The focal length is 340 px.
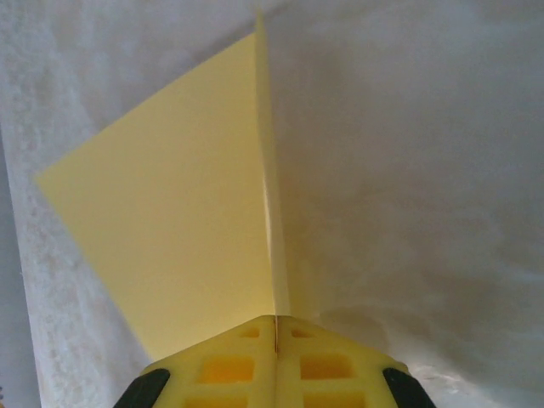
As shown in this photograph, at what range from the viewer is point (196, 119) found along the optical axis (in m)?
0.152

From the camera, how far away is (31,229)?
40.0 cm

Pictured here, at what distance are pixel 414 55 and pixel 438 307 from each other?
0.219 feet

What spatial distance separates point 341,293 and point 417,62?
0.072 meters

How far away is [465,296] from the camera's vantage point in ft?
0.277

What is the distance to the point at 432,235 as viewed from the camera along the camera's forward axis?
88mm

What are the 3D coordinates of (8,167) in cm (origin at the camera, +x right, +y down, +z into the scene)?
(-35.5, -5.4, 44.6)

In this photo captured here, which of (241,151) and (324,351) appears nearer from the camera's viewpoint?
(324,351)

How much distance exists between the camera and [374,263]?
10.0 cm

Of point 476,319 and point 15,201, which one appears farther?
point 15,201

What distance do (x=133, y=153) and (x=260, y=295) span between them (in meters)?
0.119

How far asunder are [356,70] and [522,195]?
0.054m

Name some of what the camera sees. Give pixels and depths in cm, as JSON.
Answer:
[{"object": "plane", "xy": [178, 222], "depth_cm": 17.3}]

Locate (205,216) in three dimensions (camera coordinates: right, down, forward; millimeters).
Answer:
(-31, 4, 157)

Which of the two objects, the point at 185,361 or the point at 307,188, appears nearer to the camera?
the point at 185,361

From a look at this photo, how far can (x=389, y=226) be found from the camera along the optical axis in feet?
0.315

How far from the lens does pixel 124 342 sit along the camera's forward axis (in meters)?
0.241

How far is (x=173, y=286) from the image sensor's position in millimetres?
184
